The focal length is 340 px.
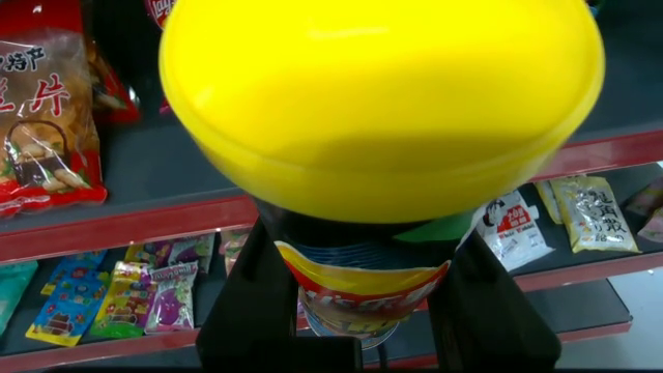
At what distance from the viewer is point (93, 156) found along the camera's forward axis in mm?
408

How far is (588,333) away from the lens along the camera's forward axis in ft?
3.363

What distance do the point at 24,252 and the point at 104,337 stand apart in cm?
39.3

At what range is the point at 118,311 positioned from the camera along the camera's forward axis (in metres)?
0.711

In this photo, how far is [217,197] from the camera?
372mm

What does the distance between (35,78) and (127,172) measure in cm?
14.9

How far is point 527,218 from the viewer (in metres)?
0.744

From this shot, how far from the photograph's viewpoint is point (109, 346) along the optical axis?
69.2cm

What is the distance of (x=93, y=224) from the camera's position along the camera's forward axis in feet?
1.239

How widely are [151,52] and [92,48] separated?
0.083 metres

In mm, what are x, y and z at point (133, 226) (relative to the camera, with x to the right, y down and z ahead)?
(-225, 38, 380)

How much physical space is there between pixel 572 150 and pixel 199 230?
0.422 meters

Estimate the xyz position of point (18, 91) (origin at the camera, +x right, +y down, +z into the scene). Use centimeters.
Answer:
(-36.7, -11.9, 39.2)

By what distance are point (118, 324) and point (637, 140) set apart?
90.6 centimetres

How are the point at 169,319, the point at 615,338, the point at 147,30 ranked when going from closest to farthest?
1. the point at 147,30
2. the point at 169,319
3. the point at 615,338

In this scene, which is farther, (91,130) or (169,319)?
(169,319)

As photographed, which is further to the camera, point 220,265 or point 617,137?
point 220,265

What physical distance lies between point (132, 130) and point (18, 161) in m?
0.130

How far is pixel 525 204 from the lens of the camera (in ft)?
2.474

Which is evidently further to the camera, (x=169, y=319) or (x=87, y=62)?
(x=169, y=319)

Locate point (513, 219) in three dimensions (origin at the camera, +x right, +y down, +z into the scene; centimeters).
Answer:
(39.9, 5.7, 74.2)

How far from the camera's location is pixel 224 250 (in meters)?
0.779

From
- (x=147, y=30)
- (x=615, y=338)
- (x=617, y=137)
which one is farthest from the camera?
(x=615, y=338)
